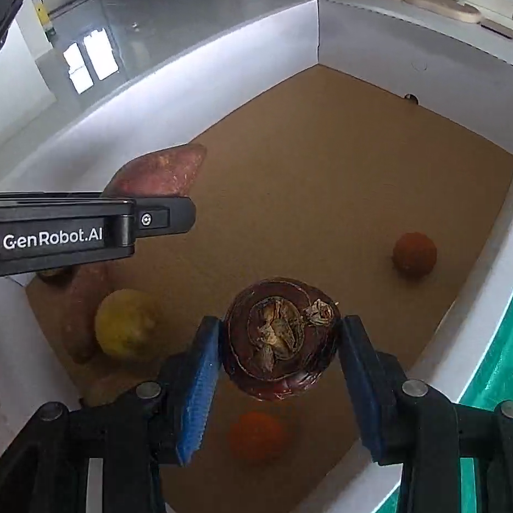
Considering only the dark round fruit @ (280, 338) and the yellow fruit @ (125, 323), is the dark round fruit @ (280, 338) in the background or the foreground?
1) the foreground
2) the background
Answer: 1
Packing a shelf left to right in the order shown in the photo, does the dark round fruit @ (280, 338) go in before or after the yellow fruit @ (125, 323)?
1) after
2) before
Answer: 1
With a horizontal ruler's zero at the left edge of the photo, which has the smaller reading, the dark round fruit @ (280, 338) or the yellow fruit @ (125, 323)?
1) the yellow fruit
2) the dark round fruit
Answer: 1
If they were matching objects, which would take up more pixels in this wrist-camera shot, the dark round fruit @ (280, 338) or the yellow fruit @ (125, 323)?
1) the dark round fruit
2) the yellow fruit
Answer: 1
